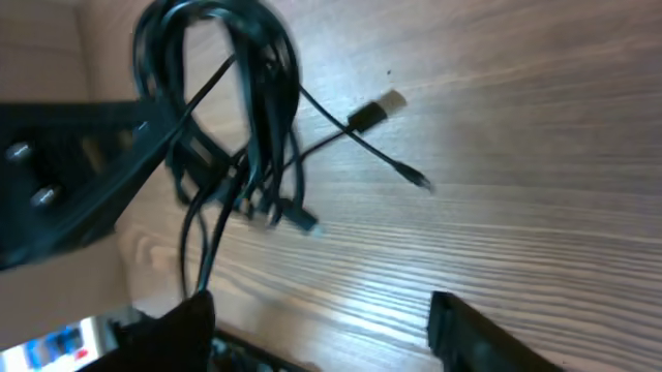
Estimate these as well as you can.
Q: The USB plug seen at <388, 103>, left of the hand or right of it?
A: right
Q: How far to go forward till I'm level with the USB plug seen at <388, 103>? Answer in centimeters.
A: 26.2
